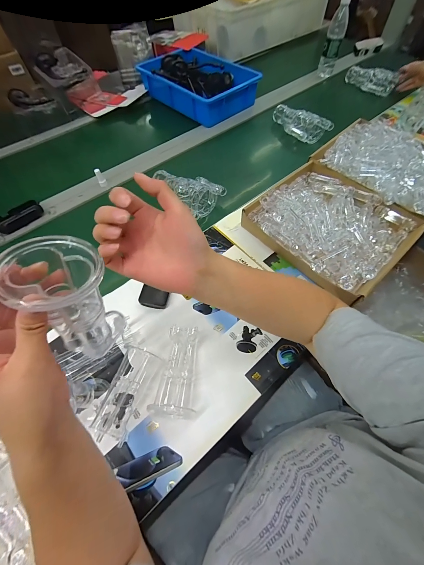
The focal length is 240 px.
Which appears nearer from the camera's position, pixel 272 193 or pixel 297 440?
pixel 297 440

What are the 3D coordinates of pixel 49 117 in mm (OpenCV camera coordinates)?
(-563, -577, 820)

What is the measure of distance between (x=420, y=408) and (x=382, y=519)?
89 millimetres

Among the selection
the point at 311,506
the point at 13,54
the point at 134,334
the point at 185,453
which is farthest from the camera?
the point at 13,54

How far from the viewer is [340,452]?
262 mm

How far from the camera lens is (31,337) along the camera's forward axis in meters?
0.177

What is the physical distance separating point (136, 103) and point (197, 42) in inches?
16.38

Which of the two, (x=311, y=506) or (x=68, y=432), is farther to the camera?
(x=311, y=506)

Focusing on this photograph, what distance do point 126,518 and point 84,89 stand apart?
47.93 inches

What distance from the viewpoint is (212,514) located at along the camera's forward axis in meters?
0.411

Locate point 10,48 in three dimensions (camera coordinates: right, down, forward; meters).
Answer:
(-1.053, -1.227, 1.223)

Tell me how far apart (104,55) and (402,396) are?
9.217 feet

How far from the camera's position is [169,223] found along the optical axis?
0.236 m

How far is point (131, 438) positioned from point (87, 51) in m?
2.766

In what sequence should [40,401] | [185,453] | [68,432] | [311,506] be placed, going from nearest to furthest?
1. [40,401]
2. [68,432]
3. [311,506]
4. [185,453]

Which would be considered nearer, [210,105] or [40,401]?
[40,401]

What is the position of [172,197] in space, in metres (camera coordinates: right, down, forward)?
(-0.038, -0.083, 0.229)

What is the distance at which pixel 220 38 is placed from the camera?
1036mm

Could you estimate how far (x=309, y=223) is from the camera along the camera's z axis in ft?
1.630

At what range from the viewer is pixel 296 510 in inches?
9.73

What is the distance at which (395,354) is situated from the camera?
0.791ft

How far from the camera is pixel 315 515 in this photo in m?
0.230

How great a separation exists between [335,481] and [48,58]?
4.364 ft
